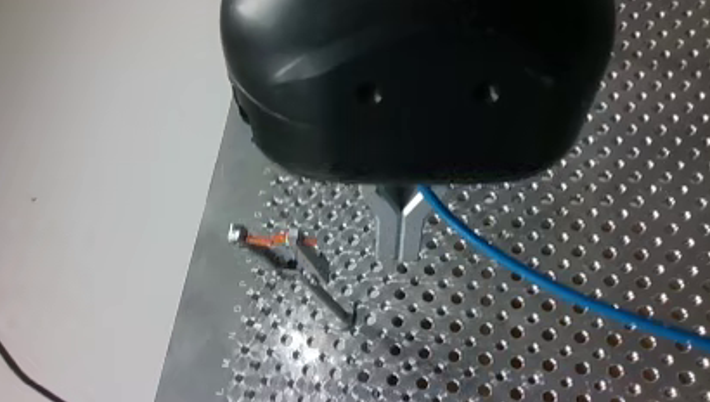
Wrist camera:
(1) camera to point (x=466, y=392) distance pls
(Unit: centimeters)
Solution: I'd say 34.1 cm.
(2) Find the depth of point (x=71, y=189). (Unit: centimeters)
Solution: Maybe 48.2 cm.
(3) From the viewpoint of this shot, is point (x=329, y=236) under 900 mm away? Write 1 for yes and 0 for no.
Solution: 1
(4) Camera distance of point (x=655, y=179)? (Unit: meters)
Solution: It's roughly 0.376 m from the lens.
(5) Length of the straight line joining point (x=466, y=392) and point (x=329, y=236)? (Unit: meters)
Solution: Estimated: 0.151 m.
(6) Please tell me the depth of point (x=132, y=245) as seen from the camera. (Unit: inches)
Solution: I'd estimate 17.4 in.
